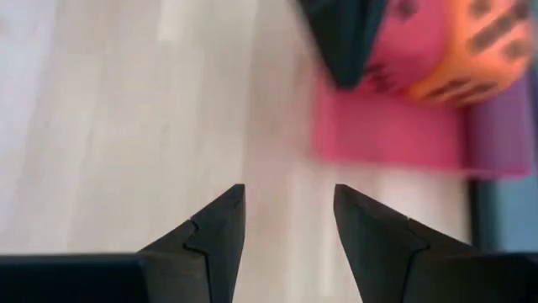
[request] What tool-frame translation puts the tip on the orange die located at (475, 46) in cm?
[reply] Roughly 15.9 cm right, 5.6 cm up and 14.2 cm forward.
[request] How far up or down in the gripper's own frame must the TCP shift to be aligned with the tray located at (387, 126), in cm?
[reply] The gripper's vertical error to the tray located at (387, 126), expressed in its own frame, is 2.3 cm down.
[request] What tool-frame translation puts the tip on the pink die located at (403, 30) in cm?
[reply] Roughly 9.6 cm right, 6.8 cm up and 13.6 cm forward.
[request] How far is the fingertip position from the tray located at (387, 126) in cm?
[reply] The gap is 21.8 cm.
